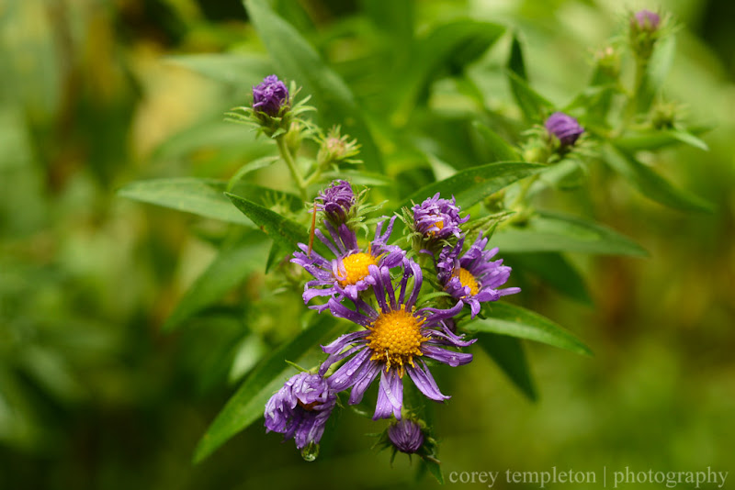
From the look of it, the flower cluster is 15.2 cm from the camera.
The purple flower bud near (x=300, y=409) has a width of 1.3 cm.
The z-distance from the camera to the green stem near (x=291, y=166) is 17.3 cm.
At full length, the flower cluster measures close to 5.5 cm.
Measured across, the green leaf near (x=564, y=237) comes to 0.9 cm.
The purple flower bud near (x=300, y=409) and the green stem near (x=291, y=166) sit about 5.4 cm from each other.
